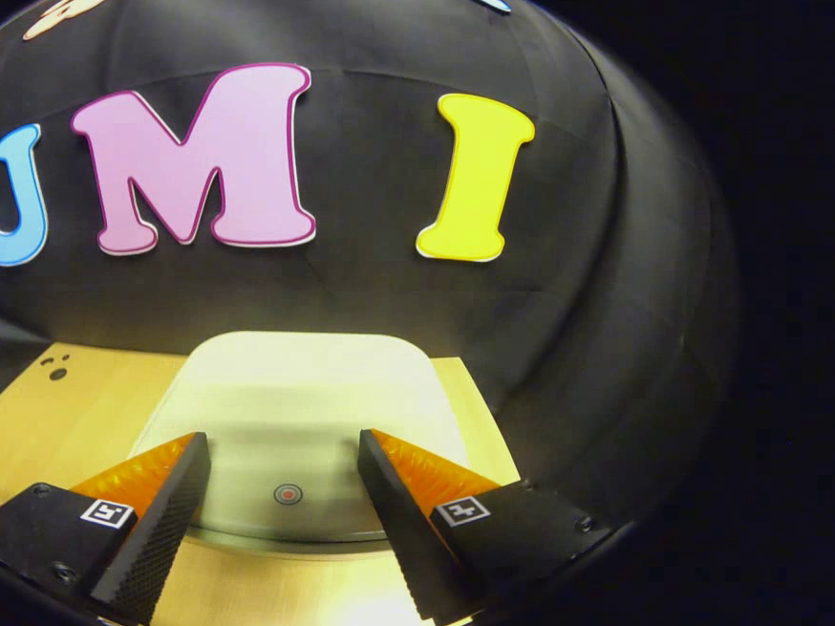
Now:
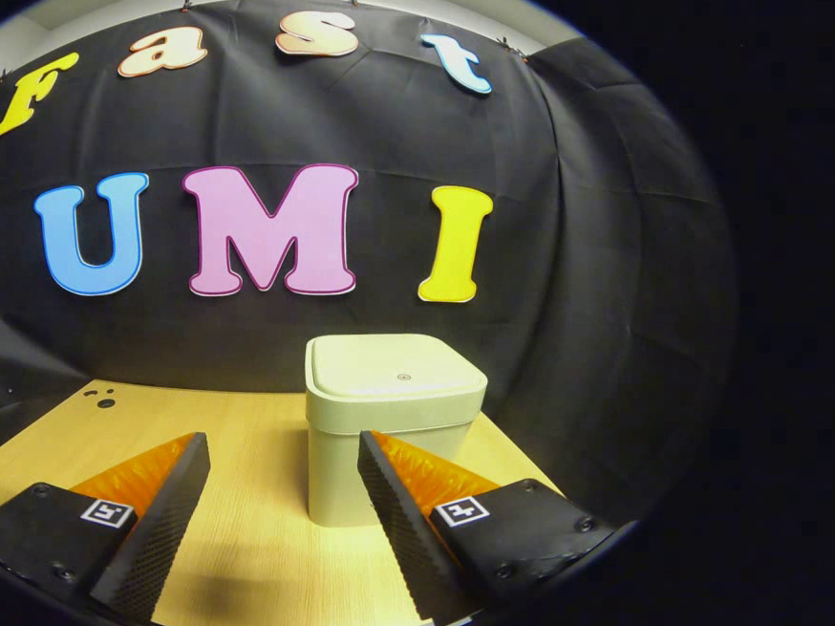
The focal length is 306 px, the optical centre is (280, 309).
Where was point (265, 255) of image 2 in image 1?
[179, 197]
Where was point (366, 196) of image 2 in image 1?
[326, 104]
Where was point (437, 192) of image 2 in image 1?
[446, 101]
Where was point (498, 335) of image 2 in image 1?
[523, 307]
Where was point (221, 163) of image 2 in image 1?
[113, 91]
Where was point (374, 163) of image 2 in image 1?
[338, 59]
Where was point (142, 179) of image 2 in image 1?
[34, 130]
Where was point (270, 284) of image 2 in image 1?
[193, 234]
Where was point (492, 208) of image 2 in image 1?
[533, 135]
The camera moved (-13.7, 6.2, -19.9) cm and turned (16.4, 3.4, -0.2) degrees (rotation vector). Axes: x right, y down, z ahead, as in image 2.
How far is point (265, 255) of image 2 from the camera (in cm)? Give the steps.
Match in image 1: (179, 197)
Lens distortion: too large to triangulate
Estimated depth ≈ 62.5 cm
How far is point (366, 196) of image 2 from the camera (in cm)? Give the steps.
Match in image 1: (326, 104)
Lens distortion: too large to triangulate
Estimated depth ≈ 57.1 cm
